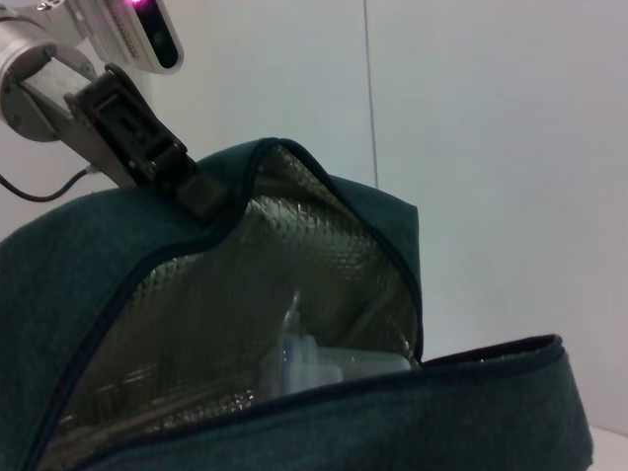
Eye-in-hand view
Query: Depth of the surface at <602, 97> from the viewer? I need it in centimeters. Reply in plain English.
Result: The camera is separated from the surface at <602, 97> by 40.3cm.
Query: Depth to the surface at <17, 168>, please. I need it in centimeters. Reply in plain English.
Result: The surface at <17, 168> lies at roughly 104.2cm from the camera.
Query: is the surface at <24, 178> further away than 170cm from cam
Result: no
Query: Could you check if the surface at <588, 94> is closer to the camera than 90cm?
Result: yes
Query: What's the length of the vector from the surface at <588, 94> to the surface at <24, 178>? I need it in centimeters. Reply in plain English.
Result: Taking depth into account, the surface at <588, 94> and the surface at <24, 178> are 93.8cm apart.
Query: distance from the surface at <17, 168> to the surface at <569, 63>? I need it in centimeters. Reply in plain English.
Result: The surface at <569, 63> lies at a distance from the surface at <17, 168> of about 92.9cm.
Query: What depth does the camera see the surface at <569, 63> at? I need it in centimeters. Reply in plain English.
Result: The surface at <569, 63> lies at roughly 41.4cm from the camera.
